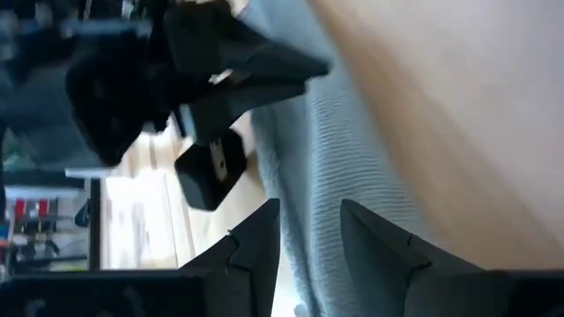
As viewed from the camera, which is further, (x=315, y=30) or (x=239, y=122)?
(x=239, y=122)

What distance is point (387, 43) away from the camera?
168 mm

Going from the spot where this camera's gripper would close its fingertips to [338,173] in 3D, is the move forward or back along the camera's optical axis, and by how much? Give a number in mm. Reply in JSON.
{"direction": "forward", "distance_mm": 45}

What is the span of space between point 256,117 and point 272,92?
4.5 centimetres

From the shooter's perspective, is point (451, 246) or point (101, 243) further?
point (101, 243)

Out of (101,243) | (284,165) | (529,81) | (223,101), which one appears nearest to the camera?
(529,81)

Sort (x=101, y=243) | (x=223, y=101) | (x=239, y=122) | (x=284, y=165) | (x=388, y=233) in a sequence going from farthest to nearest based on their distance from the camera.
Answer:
(x=101, y=243) → (x=239, y=122) → (x=284, y=165) → (x=223, y=101) → (x=388, y=233)

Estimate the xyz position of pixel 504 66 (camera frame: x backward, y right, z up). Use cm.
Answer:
(-12.4, 9.7, 4.2)

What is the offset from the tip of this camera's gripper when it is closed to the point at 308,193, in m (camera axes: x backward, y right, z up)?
(-0.071, 0.005, -0.001)

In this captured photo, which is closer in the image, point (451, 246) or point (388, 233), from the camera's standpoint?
point (388, 233)

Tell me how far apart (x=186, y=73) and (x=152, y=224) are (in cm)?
32.1

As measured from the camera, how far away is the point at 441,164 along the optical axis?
0.458ft

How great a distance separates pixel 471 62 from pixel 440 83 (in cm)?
1.5

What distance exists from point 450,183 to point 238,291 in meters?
0.12

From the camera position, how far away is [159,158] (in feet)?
1.34

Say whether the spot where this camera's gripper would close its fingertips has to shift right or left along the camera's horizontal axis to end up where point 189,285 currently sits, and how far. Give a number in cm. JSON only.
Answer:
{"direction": "left", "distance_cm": 2.2}

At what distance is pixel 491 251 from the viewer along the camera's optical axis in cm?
12.0

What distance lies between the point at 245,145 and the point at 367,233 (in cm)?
17.7

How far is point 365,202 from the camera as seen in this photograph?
147 millimetres

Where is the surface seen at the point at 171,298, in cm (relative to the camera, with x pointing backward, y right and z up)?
(-3.6, -1.4, -1.7)

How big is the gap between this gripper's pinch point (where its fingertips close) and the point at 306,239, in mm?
71

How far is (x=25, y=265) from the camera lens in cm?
250.2

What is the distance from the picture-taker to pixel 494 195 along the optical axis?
0.12 meters

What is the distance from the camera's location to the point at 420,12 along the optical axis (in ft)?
0.51

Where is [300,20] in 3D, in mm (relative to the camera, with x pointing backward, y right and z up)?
(-194, 11, 96)

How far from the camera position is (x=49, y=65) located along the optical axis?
134mm

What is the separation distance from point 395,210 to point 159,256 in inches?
13.58
